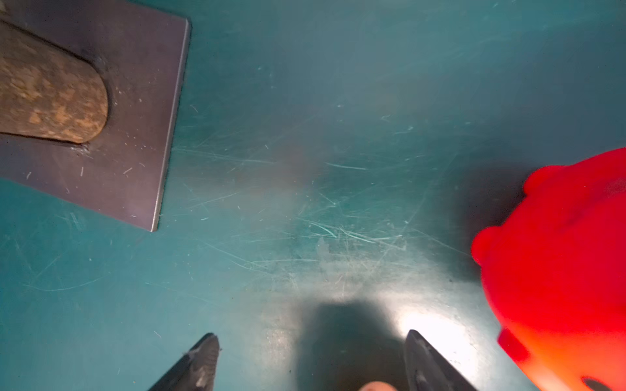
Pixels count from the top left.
Which is further off, the red pig at pixel (555,270) or the metal base plate at pixel (135,135)? -> metal base plate
Estimate how far from the lens the spot at pixel (462,120) is. (Unit: millimeters) Number only. -> 142
How far do you reckon the red pig at pixel (555,270) is from the metal base plate at pixel (135,135) (millimeters)? Number only. -> 258
By how much does the camera's distance to the spot at pixel (192,323) exceed its distance to the spot at pixel (257,81) (millimeters)? Number only. -> 35
What's the straight distance from the spot at pixel (134,298) over to the spot at pixel (304,104) (millimeters)? Number only. -> 211
Compared with the spot at pixel (325,220), is the spot at pixel (134,298) closer to the camera? Reply YES or NO. -> NO
What's the depth of the spot at pixel (168,21) in this frame (millimeters)? Number only. -> 152
